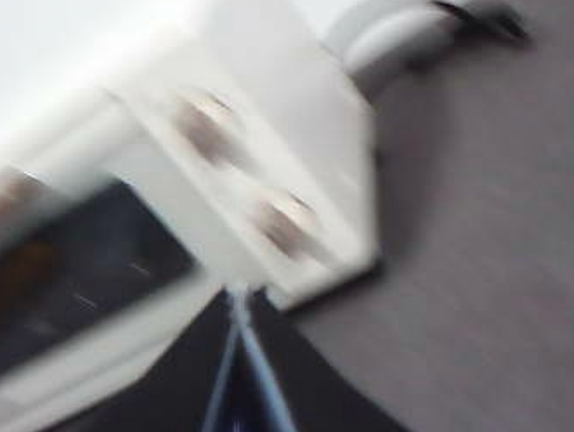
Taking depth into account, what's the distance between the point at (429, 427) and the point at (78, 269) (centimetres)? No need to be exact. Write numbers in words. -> twenty-four centimetres
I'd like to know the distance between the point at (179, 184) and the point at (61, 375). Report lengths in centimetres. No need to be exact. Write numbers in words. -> twenty centimetres
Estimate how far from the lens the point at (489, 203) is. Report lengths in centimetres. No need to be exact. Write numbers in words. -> fifty-one centimetres
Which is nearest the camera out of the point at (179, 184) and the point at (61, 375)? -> the point at (179, 184)
